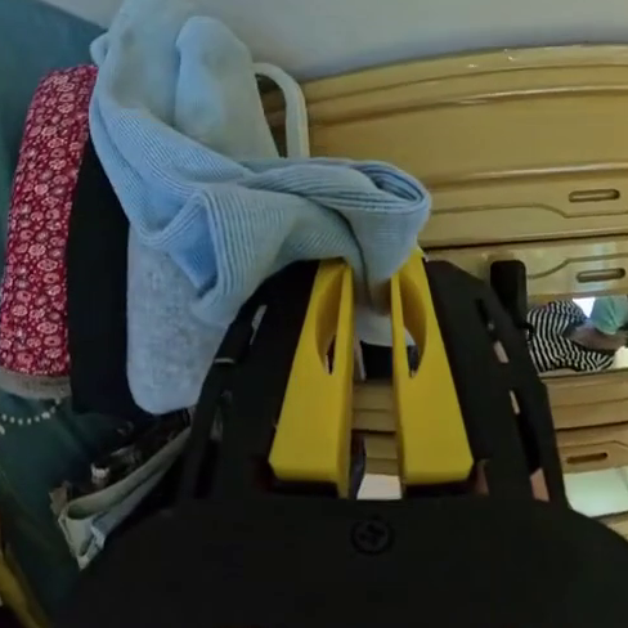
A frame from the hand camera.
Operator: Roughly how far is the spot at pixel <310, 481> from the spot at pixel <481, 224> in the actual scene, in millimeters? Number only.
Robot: 677
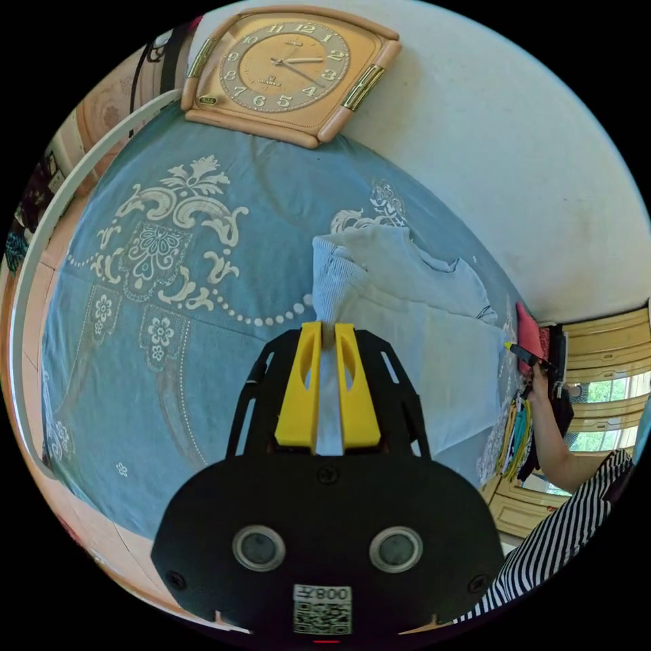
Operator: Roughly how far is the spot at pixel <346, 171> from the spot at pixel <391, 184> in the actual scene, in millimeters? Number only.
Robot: 120
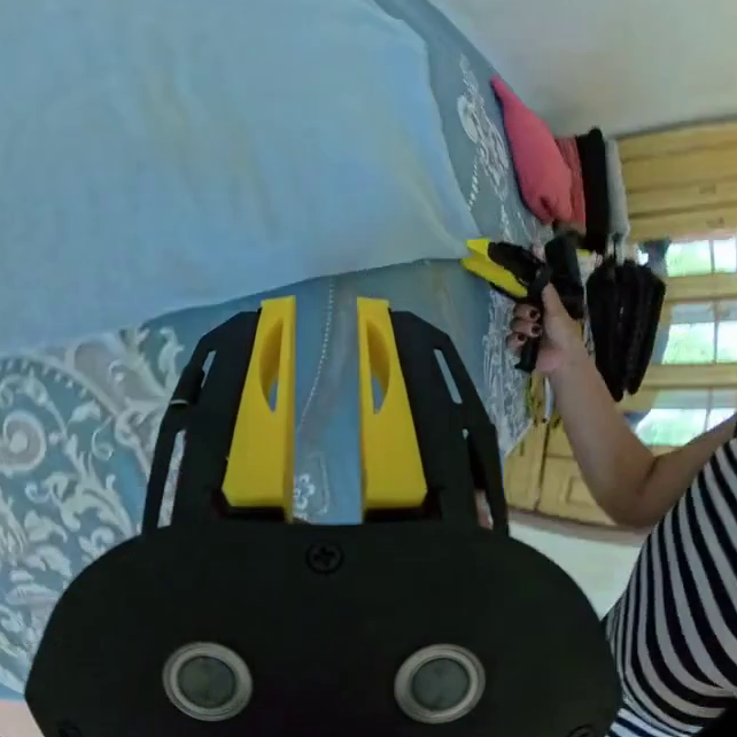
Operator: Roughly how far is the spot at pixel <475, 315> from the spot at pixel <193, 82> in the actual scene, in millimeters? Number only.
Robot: 379
